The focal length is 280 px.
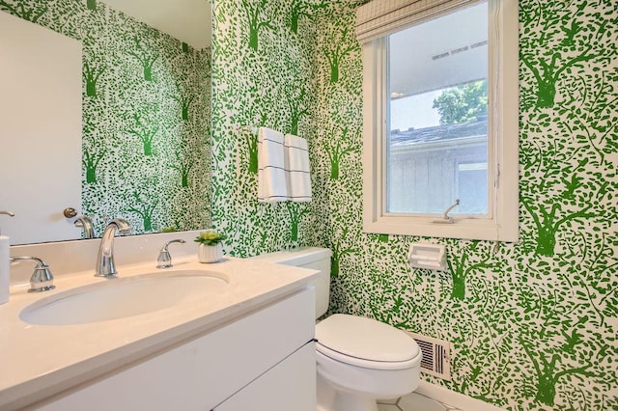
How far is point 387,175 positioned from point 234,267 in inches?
42.4

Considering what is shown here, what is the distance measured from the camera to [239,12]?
1.39 meters

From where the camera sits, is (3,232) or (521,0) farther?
(521,0)

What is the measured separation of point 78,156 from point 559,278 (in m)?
1.82

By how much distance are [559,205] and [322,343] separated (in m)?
1.14

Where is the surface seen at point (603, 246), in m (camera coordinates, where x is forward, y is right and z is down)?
(1.09, 1.14, 0.16)

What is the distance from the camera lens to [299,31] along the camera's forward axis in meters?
1.77

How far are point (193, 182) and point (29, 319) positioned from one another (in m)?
0.69

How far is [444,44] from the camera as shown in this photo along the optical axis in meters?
1.50

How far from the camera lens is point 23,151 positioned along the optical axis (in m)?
0.77

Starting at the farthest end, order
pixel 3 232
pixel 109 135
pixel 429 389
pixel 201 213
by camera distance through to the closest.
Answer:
pixel 429 389 > pixel 201 213 > pixel 109 135 > pixel 3 232

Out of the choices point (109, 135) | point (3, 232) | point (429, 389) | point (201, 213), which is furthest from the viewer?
point (429, 389)

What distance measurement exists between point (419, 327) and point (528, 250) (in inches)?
25.3

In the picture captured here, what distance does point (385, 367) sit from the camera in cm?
104

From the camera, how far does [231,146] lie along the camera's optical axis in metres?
1.34

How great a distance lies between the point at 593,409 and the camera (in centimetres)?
110

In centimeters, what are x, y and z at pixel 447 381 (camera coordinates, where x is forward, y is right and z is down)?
(142, 70, 89)

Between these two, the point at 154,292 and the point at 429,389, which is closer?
the point at 154,292

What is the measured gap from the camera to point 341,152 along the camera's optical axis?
1.78 metres

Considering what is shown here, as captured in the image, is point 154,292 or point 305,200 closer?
point 154,292

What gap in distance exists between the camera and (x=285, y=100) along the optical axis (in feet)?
5.42

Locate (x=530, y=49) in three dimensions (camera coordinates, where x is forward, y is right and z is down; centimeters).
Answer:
(121, 95, -67)

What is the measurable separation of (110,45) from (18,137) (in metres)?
0.42
